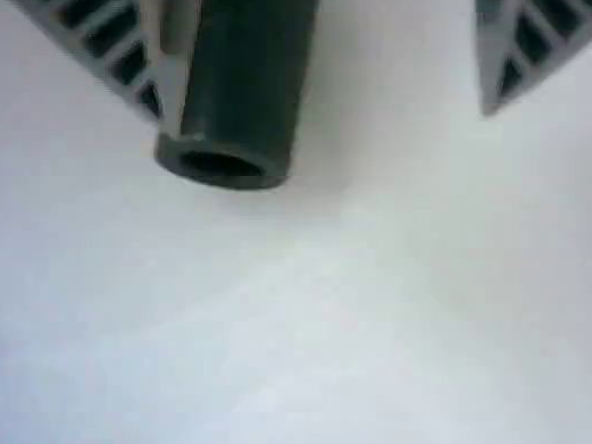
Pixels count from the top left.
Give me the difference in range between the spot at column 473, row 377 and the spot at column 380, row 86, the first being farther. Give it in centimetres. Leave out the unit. 2.9
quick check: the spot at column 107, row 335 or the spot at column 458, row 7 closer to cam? spot at column 458, row 7
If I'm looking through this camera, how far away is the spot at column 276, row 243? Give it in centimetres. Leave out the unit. 20.4
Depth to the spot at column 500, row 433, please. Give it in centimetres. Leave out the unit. 22.0
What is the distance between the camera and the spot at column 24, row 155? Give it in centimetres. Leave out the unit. 19.9
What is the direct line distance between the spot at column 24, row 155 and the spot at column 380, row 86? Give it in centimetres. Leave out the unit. 13.7
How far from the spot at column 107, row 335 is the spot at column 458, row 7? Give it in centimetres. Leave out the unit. 18.7
